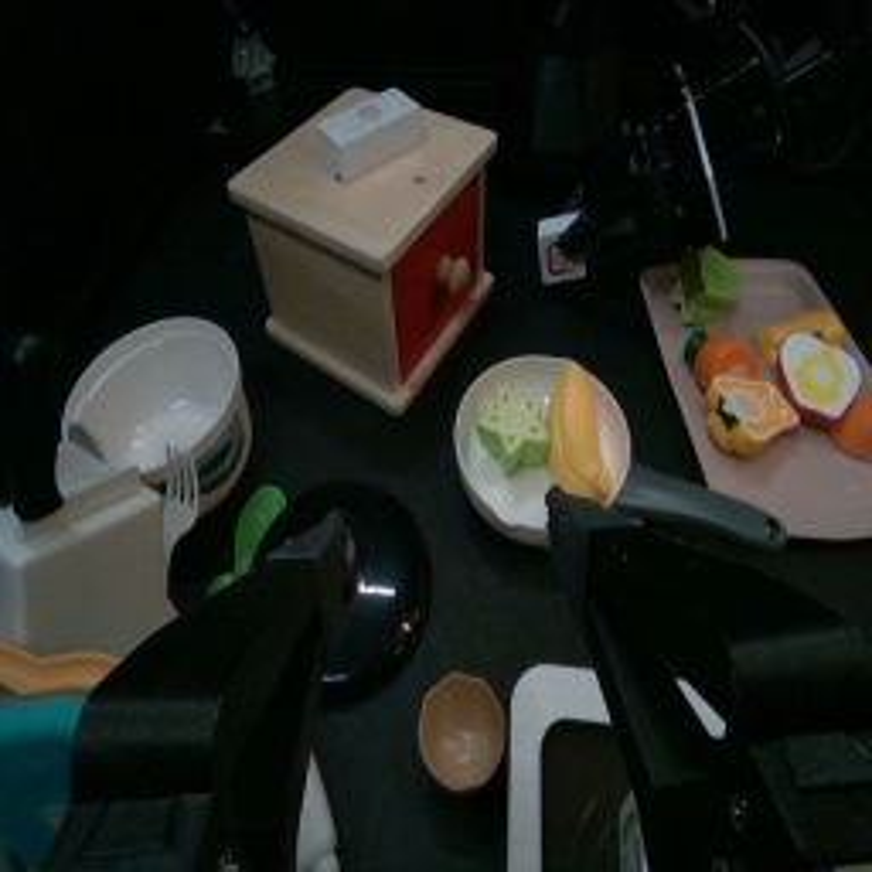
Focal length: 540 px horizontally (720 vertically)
The real-world length of the white block seen at (379,127) comes to approximately 7.7 cm.
Relative to the camera, the white block seen at (379,127) sits at a depth of 38.6 cm.
